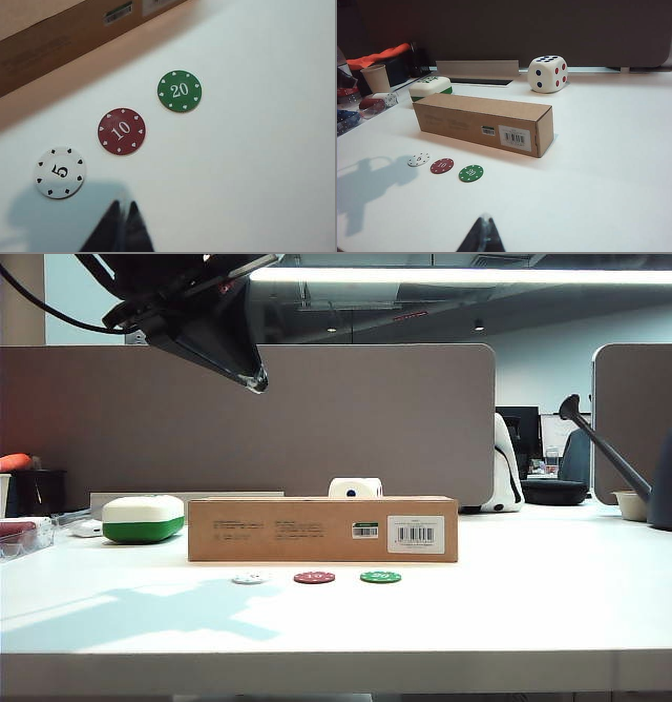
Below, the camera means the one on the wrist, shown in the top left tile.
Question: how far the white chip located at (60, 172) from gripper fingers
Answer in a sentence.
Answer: That's about 18.7 centimetres.

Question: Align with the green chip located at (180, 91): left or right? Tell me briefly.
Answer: From what I can see, right.

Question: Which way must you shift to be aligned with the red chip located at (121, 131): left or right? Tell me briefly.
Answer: Left, that's it.

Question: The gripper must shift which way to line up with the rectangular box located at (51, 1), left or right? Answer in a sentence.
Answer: Pretty sure it's left.

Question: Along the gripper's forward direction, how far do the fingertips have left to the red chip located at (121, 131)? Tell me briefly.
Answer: Something like 16.1 centimetres.

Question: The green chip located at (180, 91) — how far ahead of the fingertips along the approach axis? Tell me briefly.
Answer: About 19.2 centimetres along the axis.

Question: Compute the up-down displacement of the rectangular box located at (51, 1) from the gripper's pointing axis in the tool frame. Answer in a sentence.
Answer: I'd say 0.6 centimetres up.

